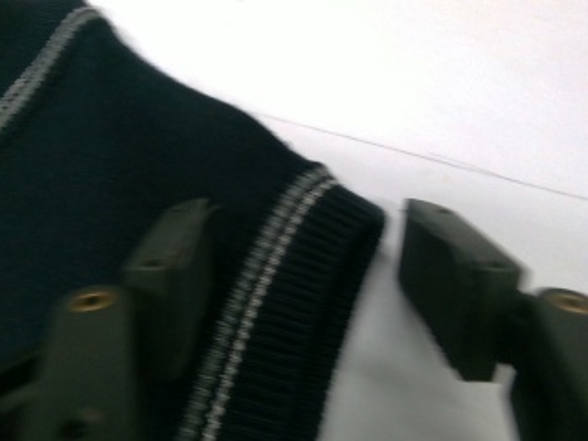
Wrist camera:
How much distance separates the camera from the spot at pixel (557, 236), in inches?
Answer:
4.5 inches
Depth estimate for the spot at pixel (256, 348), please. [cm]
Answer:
8.2 centimeters
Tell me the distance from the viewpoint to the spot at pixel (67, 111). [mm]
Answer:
118 millimeters
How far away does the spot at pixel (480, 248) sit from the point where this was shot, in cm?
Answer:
7.7 centimeters
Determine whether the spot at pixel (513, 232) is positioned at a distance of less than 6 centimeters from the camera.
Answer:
no
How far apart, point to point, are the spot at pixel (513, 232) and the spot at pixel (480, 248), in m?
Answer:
0.047 meters
